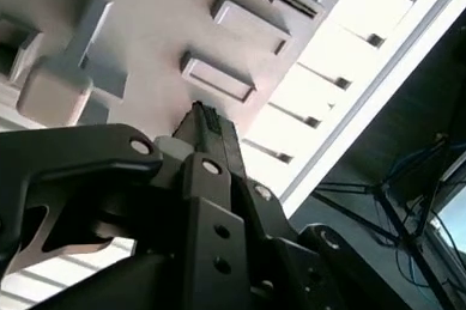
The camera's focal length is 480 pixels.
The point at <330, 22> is 0.0cm above the table.
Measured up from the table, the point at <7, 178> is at 27.8cm.
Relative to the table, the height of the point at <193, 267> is 29.1cm.
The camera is 35.0cm above the table.
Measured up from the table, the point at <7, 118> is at 0.0cm.
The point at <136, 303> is 29.7cm above the table.
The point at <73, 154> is 26.3cm above the table.
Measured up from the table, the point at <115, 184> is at 26.0cm.
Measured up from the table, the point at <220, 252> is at 28.4cm.
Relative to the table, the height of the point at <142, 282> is 29.1cm.
